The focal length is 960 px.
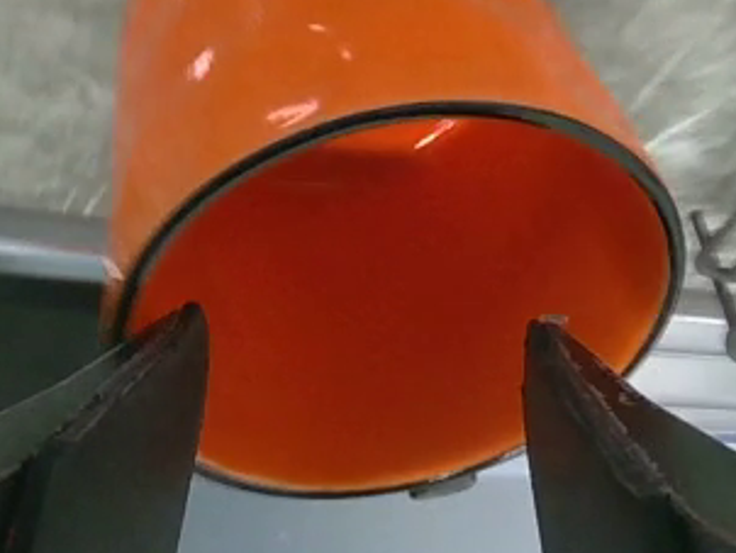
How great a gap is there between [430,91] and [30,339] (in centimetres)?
16.0

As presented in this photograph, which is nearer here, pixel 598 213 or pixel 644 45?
pixel 598 213

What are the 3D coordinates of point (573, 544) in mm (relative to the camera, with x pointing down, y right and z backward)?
(30, 23, -108)

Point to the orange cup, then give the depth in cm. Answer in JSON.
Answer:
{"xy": [332, 71], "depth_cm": 12.0}

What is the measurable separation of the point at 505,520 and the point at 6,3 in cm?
27.4

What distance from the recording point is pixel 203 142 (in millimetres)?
123

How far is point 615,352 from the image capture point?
0.166 metres

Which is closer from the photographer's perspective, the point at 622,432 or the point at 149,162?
the point at 622,432

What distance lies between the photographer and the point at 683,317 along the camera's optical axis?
11.99 inches

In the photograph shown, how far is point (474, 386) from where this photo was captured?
7.21 inches

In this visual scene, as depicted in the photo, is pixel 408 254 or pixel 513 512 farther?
pixel 513 512

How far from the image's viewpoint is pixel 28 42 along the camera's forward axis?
190 millimetres

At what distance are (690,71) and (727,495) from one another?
0.171 m

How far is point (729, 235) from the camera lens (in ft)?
0.921

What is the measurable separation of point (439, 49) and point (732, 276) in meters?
0.200

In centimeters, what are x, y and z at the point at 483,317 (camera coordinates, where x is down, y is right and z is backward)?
(0.8, 2.3, -18.6)

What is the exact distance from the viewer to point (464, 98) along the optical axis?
116 mm

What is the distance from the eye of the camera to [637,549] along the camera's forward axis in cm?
8.0
